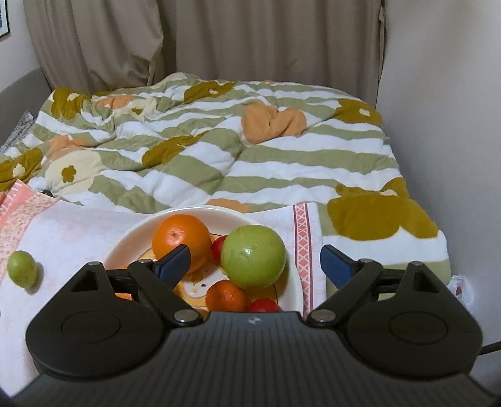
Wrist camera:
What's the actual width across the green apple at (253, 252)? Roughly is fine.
5 cm
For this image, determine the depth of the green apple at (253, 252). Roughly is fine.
18 cm
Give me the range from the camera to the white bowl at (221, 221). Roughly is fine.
25 cm
